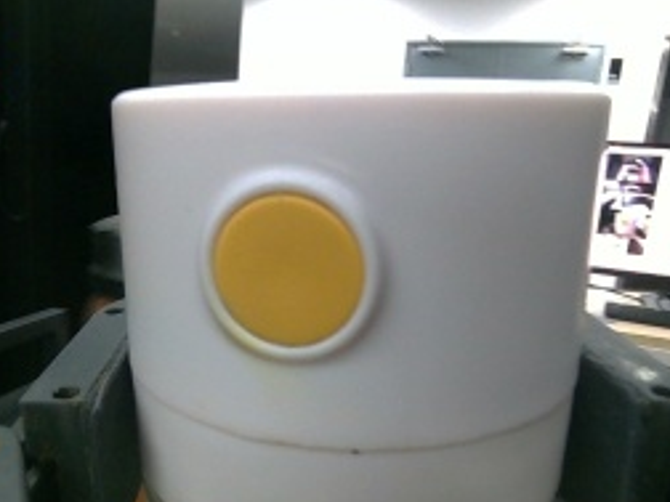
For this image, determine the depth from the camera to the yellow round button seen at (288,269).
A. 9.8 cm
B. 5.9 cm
B
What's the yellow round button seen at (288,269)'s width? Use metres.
0.016 m
